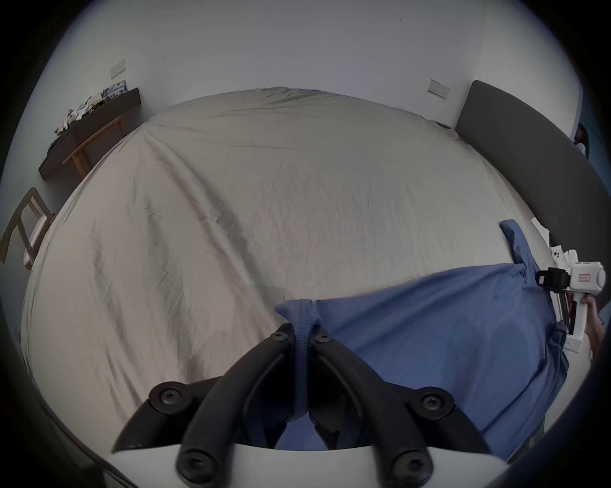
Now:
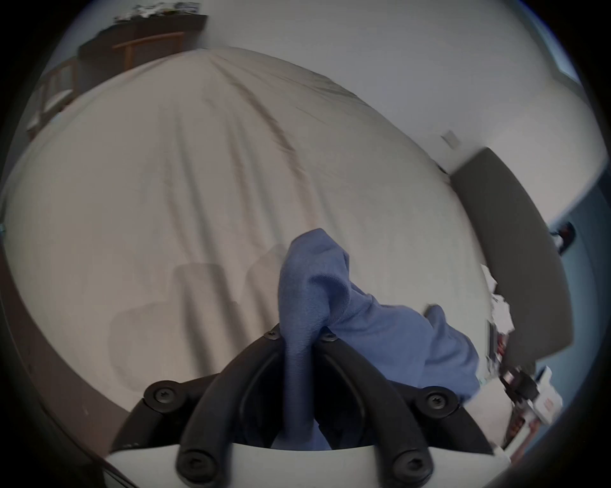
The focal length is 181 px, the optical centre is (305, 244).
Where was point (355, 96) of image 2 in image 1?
[319, 92]
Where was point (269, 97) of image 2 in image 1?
[200, 154]
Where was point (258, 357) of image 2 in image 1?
on the gripper
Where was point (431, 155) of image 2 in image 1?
[428, 116]
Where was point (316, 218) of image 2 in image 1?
hidden
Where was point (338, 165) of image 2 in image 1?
[316, 220]
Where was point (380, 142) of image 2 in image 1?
[370, 132]
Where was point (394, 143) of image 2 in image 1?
[386, 124]
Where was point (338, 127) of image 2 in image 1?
[305, 142]
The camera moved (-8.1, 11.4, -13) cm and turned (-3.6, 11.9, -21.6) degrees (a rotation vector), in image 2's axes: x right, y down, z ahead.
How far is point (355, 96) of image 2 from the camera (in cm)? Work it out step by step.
Match in image 1: (319, 92)
Lens distortion: too large to triangulate
Depth by eye ~ 88.5 cm
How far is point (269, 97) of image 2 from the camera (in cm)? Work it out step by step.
Match in image 1: (200, 154)
Lens distortion: too large to triangulate
Depth by eye ~ 36.2 cm
